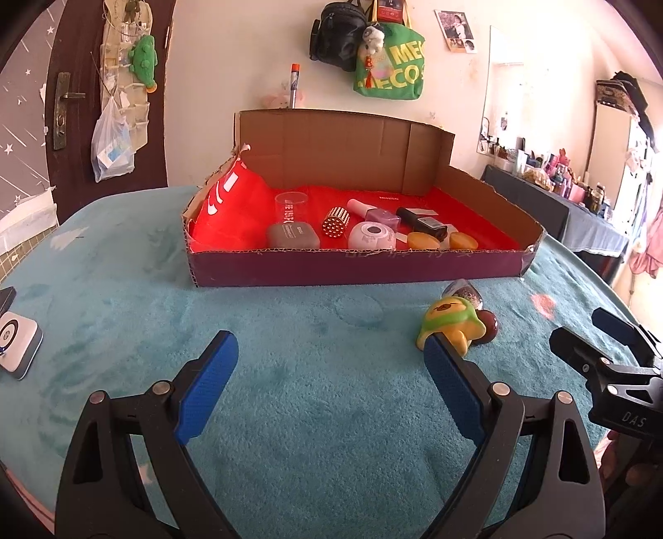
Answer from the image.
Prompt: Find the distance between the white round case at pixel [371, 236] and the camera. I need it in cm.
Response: It's about 23.4 cm away.

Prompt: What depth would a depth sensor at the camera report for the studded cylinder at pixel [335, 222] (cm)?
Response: Roughly 26.5 cm from the viewpoint.

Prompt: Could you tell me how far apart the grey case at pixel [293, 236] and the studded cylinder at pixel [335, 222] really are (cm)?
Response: Around 5.3 cm, point to point.

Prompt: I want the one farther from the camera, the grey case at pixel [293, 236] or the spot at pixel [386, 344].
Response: The grey case at pixel [293, 236] is the farther one.

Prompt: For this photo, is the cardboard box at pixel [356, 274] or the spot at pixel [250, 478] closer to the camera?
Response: Pretty sure it's the spot at pixel [250, 478].

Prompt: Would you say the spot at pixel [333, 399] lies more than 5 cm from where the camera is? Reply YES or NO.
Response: YES.

